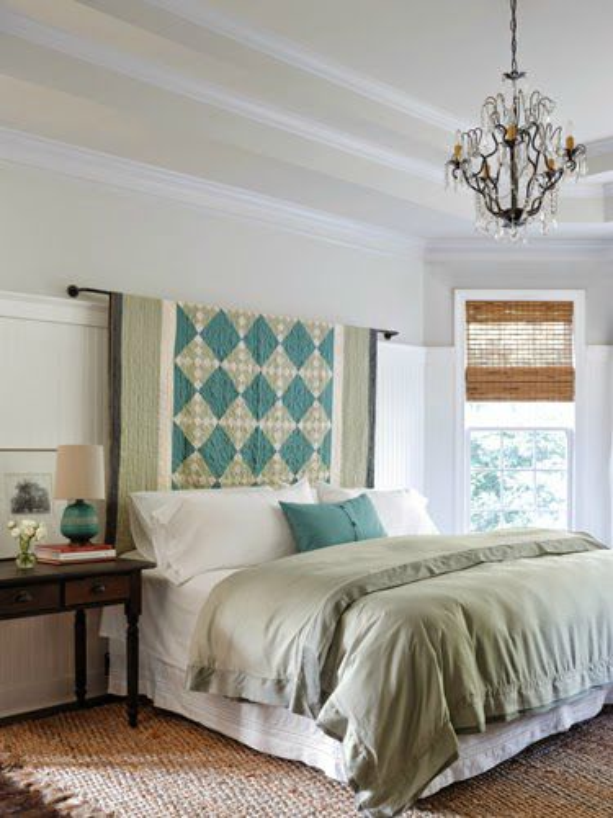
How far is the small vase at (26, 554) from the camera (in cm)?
388.3
